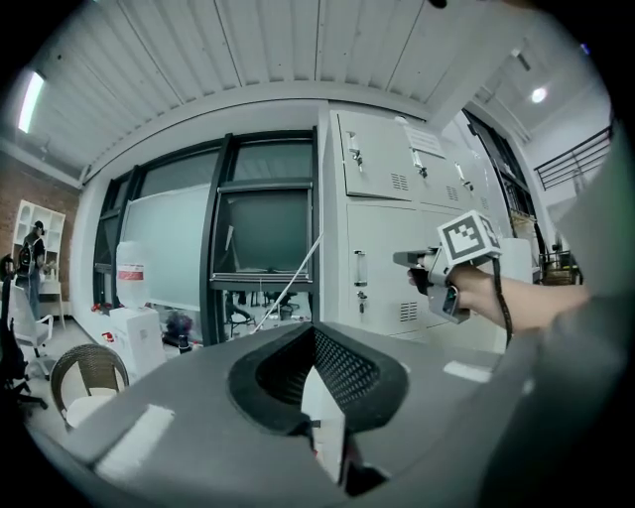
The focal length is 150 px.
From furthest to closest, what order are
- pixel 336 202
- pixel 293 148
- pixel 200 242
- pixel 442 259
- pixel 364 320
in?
pixel 293 148
pixel 200 242
pixel 336 202
pixel 364 320
pixel 442 259

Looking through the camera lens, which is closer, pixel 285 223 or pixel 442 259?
pixel 442 259

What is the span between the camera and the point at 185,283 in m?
1.13

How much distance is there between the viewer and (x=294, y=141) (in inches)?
55.17

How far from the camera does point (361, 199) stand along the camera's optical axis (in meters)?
0.46

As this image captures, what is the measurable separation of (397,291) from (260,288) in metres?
0.96

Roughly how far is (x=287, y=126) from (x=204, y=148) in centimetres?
101.6

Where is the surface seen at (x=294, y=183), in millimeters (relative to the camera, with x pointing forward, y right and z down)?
(1204, -183, -600)

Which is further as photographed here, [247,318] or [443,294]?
[247,318]

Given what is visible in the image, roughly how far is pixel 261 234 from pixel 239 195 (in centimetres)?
43.2

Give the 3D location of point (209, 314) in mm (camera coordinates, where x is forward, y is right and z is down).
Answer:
(1044, -879, 509)

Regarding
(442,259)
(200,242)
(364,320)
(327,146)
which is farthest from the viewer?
(200,242)

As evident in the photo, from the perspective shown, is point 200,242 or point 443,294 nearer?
point 443,294

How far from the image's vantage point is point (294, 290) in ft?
3.64

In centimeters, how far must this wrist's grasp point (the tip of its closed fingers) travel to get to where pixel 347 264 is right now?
33.5

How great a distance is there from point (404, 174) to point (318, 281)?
86.3cm

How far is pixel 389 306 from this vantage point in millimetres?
425

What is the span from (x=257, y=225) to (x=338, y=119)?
1.03 m

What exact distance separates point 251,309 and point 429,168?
152.9 centimetres

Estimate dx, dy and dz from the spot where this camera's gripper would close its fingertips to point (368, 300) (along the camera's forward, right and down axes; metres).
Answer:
(0.314, 0.151, 0.088)

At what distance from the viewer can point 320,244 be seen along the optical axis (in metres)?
1.02

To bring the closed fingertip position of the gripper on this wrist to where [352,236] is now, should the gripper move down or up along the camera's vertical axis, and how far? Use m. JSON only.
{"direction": "up", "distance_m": 0.103}

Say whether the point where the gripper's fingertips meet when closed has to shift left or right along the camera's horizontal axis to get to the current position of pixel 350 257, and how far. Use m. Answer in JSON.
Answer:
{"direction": "right", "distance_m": 0.096}

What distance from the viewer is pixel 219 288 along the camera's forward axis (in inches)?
41.93

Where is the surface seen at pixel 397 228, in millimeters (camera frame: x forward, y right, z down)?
(454, 269, -80)

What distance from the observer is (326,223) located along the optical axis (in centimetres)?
70.5

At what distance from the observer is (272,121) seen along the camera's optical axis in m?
1.18
